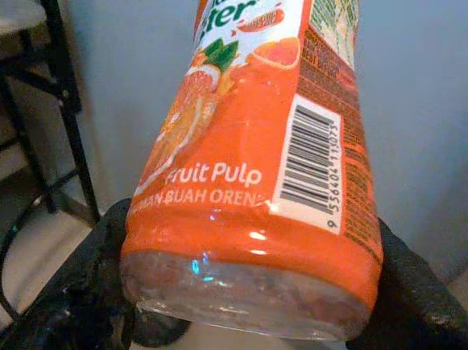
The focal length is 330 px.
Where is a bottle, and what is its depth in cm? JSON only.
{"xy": [252, 223], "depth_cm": 5.6}
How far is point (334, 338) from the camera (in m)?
0.07
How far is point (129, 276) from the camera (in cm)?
6.8
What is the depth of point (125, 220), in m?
0.07
